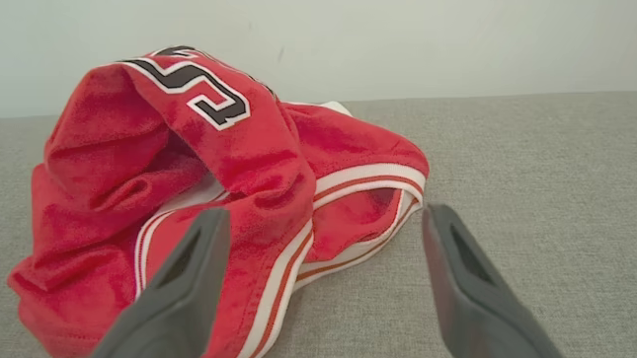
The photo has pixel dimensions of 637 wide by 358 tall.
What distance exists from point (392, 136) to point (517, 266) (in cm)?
10.5

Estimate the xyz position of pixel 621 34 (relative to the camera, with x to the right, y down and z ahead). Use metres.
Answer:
(0.360, -0.173, 0.556)

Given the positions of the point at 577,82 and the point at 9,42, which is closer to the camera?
the point at 577,82

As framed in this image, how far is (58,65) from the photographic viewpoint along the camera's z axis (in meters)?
0.664

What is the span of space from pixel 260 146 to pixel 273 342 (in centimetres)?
9.0

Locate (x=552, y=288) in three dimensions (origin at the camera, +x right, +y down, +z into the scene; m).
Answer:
(0.122, 0.057, 0.239)

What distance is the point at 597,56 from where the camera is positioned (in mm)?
571

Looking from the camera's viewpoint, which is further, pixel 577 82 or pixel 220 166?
pixel 577 82

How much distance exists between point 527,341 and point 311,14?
566 mm

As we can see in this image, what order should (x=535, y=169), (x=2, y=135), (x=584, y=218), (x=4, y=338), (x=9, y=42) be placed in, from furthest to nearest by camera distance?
(x=9, y=42)
(x=2, y=135)
(x=535, y=169)
(x=584, y=218)
(x=4, y=338)

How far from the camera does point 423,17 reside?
1.887ft

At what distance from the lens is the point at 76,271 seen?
238mm

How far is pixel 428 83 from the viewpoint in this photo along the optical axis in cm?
61.5

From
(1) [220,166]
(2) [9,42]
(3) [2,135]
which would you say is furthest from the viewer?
(2) [9,42]

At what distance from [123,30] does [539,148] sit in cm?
52.1

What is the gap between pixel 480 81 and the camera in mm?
605

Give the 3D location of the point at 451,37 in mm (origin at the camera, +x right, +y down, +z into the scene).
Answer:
(163, -171, 584)

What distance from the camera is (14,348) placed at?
0.245 meters

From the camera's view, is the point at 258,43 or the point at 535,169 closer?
the point at 535,169

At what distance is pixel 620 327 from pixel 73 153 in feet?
0.875

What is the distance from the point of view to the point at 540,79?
0.594 m

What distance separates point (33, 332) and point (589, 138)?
38.8 cm

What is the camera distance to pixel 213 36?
61.9 cm
